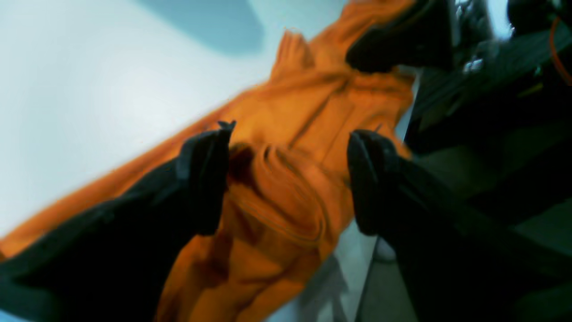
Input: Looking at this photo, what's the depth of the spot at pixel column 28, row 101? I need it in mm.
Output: 153
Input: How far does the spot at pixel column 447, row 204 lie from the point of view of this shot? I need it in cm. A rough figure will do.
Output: 6
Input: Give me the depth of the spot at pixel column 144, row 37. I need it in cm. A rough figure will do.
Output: 20
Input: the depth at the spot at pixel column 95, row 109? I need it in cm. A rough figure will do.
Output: 17
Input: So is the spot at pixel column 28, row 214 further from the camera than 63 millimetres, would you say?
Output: yes
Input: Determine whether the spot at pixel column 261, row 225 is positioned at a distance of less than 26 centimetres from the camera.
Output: yes
